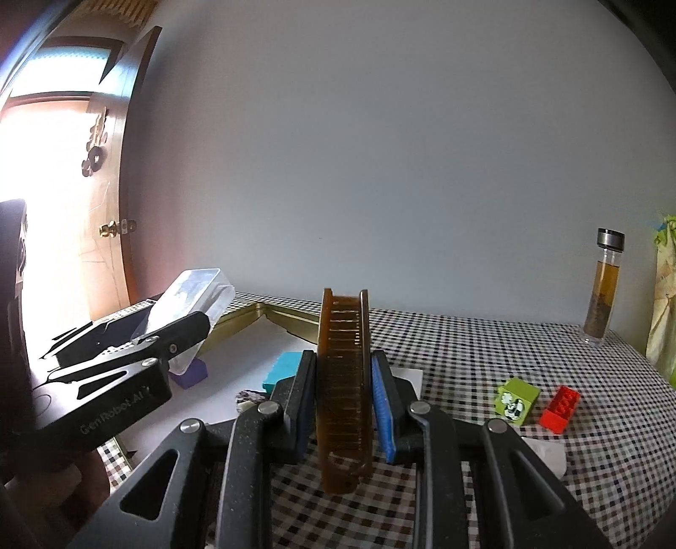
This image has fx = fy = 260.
Input: Who's farther from the camera here, the purple block at [192, 373] or the green brick at [518, 400]?
A) the green brick
B) the purple block
Output: B
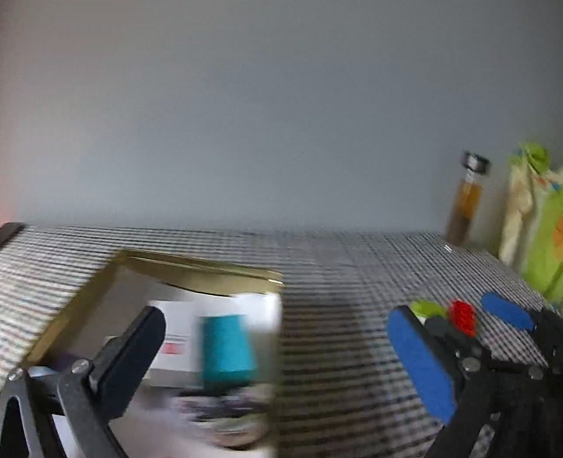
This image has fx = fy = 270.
Input: Who's farther from the camera here, point [473, 111] or the teal box at [227, 348]?
A) the teal box at [227, 348]
B) point [473, 111]
Output: B
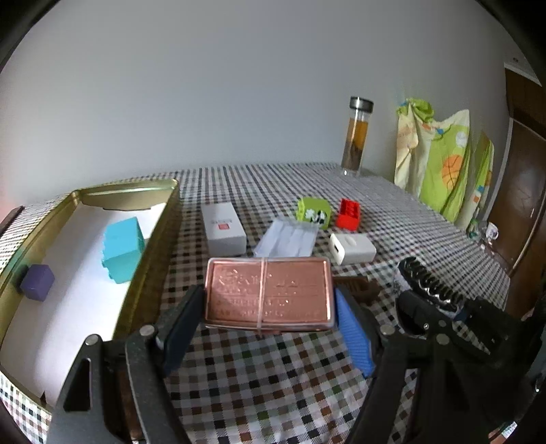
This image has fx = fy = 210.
Input: Who's farther from the camera here, the brown comb at [358, 287] or the teal block at [123, 249]?
A) the teal block
B) the brown comb
Output: B
